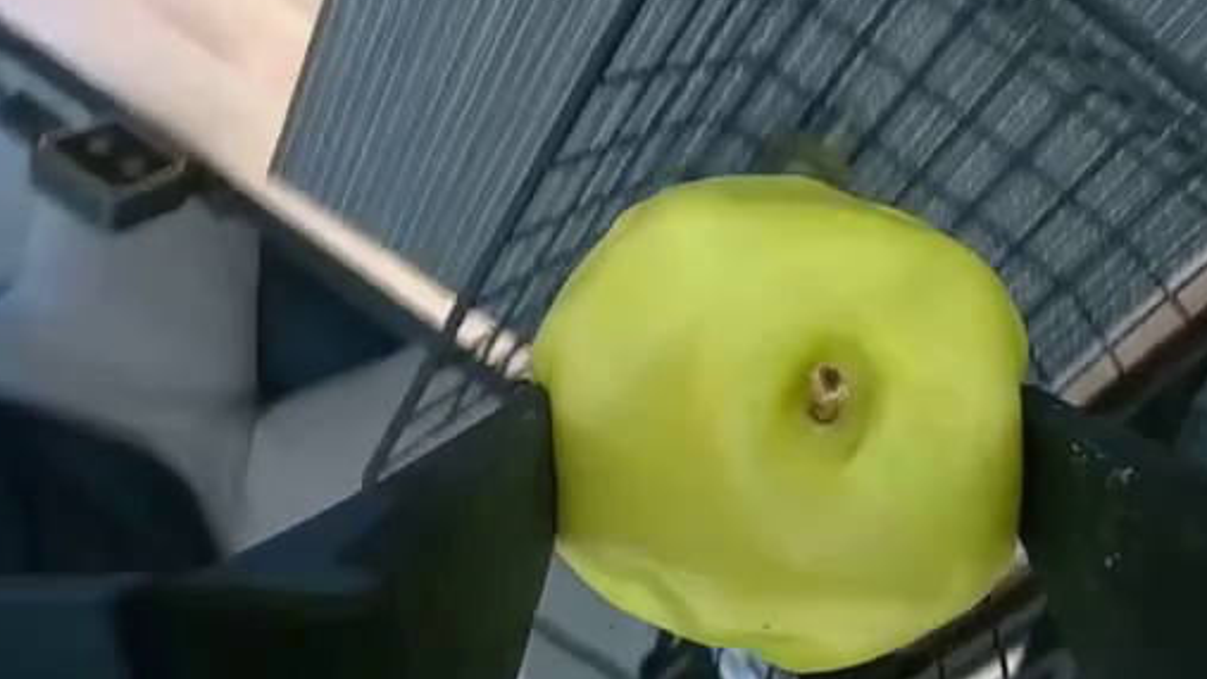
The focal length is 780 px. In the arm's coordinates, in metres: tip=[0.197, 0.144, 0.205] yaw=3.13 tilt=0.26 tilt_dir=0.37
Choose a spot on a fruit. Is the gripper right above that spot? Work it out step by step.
Fruit: at (782, 420)
Spot straight below the gripper: (791, 413)
Offset right in the image ≈ 0.000 m
Offset up in the image ≈ 0.007 m
Image right, in the arm's axes = (cos(yaw), sin(yaw)) = (cos(3.13), sin(3.13)) = (-1.000, 0.012)
Image up, in the arm's axes = (-sin(yaw), cos(yaw)) = (-0.012, -1.000)
Move = offset right × image right + offset up × image up = 0.000 × (-1.000, 0.012) + 0.007 × (-0.012, -1.000) = (0.000, -0.007) m
Goal = tip + move = (0.197, 0.144) + (0.000, -0.007) = (0.197, 0.137) m
Length of the move = √(0.000² + (-0.007)²) = 0.007 m
Lined up (within 0.02 m)? 0.007 < 0.02, so yes
